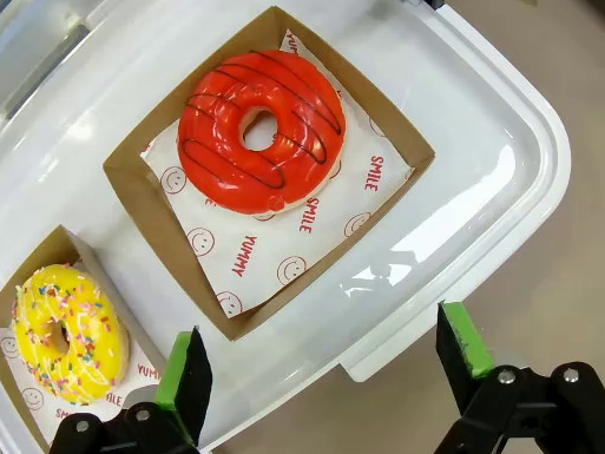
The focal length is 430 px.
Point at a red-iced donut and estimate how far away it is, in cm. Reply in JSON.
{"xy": [245, 181], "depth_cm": 21.8}
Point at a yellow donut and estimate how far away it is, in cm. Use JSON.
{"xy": [72, 337], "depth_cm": 22.0}
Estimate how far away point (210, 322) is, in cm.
24.4
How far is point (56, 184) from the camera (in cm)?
27.6
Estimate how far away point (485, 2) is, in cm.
25.2
